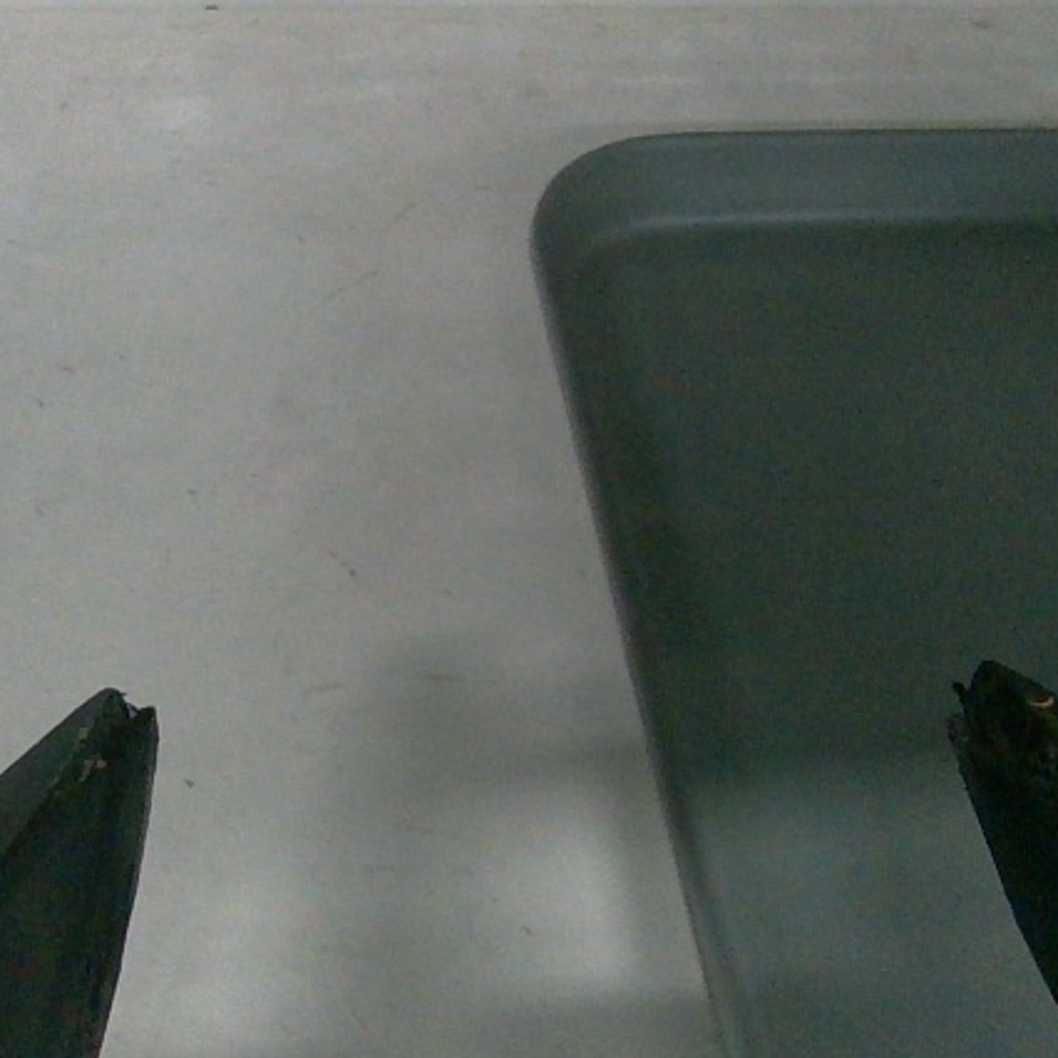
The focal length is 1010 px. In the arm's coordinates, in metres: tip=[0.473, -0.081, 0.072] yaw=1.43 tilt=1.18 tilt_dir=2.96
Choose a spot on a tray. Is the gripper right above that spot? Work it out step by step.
Tray: pixel (897, 381)
Spot straight below the gripper: (495, 846)
Offset right in the picture ≈ 0.080 m
Offset up in the picture ≈ 0.086 m
Picture right, in the arm's axes = (cos(yaw), sin(yaw)) = (cos(1.43), sin(1.43)) = (0.140, 0.990)
Picture up, in the arm's axes = (-sin(yaw), cos(yaw)) = (-0.990, 0.140)
Move = offset right * picture right + offset up * picture up = 0.080 * (0.140, 0.990) + 0.086 * (-0.990, 0.140) = (-0.074, 0.091) m
Target = tip + move = (0.473, -0.081) + (-0.074, 0.091) = (0.399, 0.010) m
Distance to move = sqrt((-0.074)^2 + 0.091^2) = 0.117 m
Lined up (within 0.02 m)? 0.117 >= 0.02, so no
